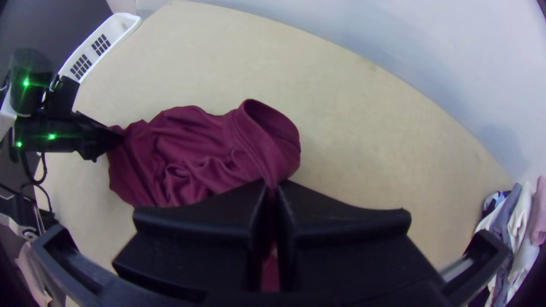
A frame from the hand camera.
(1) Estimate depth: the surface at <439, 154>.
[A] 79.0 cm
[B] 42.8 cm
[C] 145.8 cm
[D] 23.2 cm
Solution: [D] 23.2 cm
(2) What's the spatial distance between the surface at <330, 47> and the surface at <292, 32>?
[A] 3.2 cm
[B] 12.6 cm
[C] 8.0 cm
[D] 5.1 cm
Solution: [C] 8.0 cm
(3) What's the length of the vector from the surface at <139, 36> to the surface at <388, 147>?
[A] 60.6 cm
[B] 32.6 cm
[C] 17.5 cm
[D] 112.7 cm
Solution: [A] 60.6 cm
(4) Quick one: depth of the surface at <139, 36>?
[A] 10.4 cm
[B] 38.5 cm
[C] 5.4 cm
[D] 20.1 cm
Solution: [B] 38.5 cm
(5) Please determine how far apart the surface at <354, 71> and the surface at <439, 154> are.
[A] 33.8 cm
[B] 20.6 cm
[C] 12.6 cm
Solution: [B] 20.6 cm
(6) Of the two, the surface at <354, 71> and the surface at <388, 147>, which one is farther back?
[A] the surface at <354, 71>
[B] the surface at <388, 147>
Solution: [A] the surface at <354, 71>
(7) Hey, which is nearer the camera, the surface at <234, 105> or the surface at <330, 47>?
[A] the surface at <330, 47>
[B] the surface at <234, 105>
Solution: [B] the surface at <234, 105>
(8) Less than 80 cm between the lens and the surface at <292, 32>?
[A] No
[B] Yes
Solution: [B] Yes
